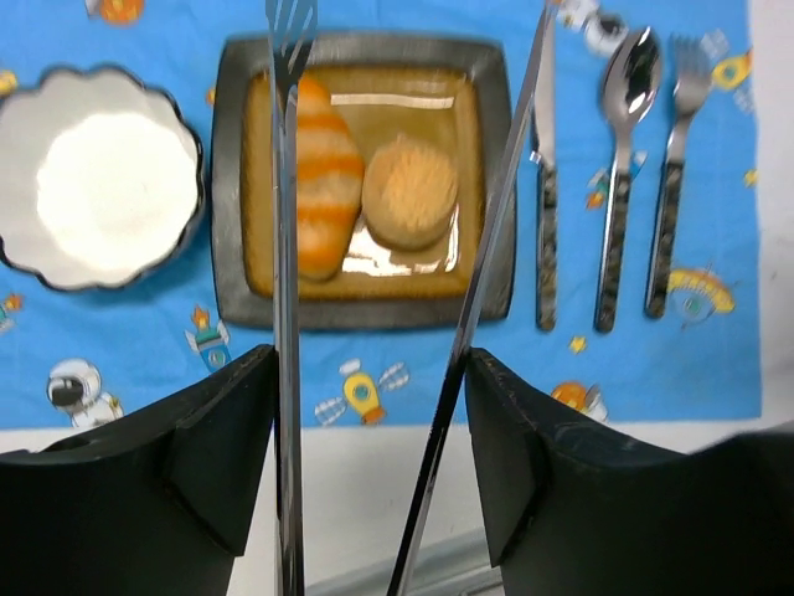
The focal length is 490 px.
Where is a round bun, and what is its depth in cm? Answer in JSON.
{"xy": [411, 190], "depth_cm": 30.1}
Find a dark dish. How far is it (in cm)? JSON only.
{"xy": [372, 314], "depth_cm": 32.4}
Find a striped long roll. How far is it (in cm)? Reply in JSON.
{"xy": [329, 186], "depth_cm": 30.4}
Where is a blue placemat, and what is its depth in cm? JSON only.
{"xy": [137, 334], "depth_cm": 33.1}
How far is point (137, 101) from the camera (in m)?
0.313
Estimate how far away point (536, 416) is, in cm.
9.0
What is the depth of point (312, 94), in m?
0.313
